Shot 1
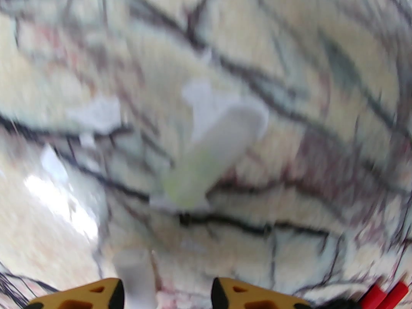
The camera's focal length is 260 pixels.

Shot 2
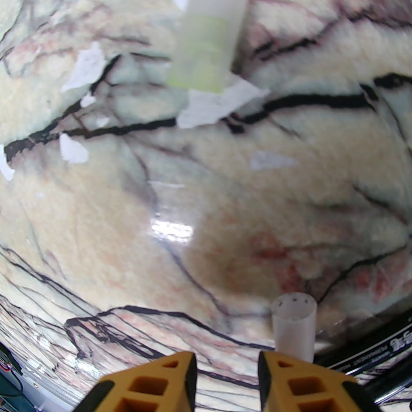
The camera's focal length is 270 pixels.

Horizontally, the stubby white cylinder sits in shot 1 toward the left.
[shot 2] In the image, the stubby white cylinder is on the right.
